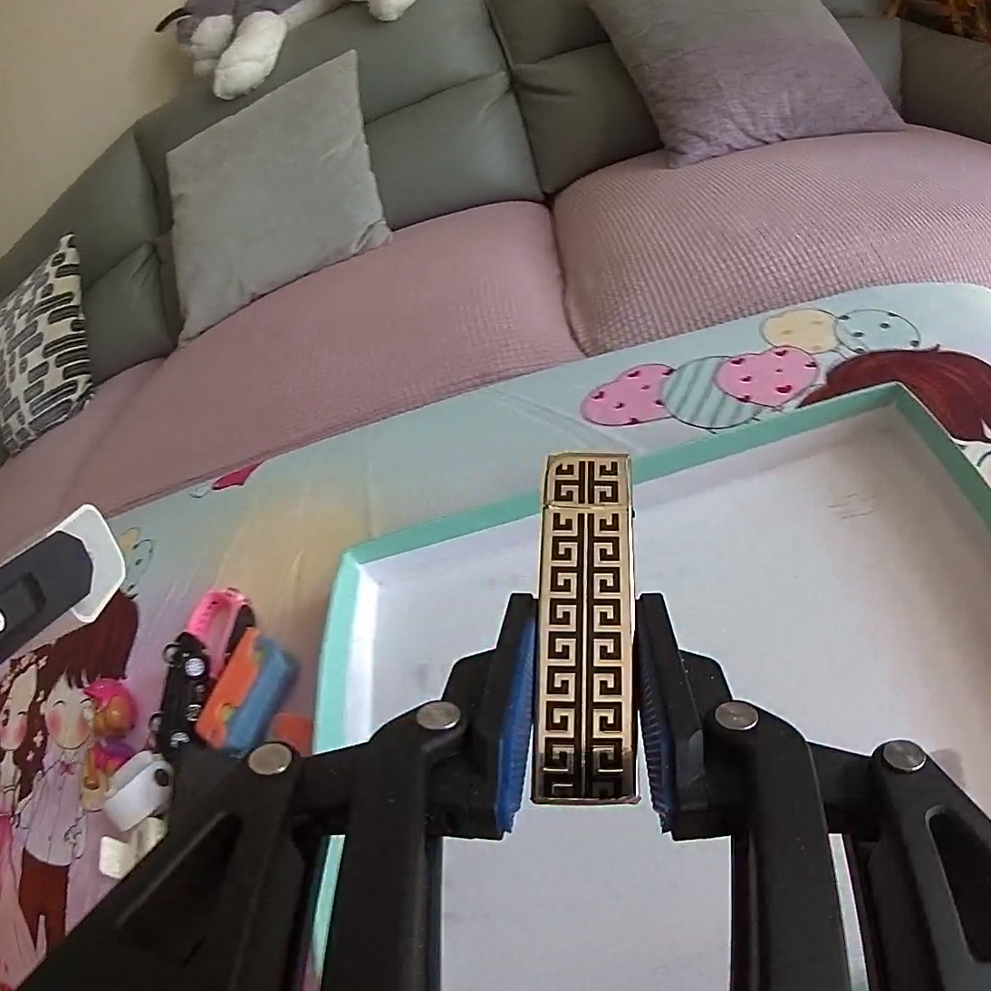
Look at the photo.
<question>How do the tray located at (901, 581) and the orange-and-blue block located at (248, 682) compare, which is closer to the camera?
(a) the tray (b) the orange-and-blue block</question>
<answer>a</answer>
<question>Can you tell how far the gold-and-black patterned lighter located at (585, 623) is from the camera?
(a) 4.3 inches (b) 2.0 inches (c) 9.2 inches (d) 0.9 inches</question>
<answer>a</answer>
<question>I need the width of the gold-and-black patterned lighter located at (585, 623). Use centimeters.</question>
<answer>1.9 centimeters</answer>
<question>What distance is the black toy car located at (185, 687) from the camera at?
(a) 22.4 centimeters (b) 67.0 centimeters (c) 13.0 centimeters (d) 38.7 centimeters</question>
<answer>a</answer>
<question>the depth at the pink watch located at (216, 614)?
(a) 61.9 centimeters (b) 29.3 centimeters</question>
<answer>b</answer>
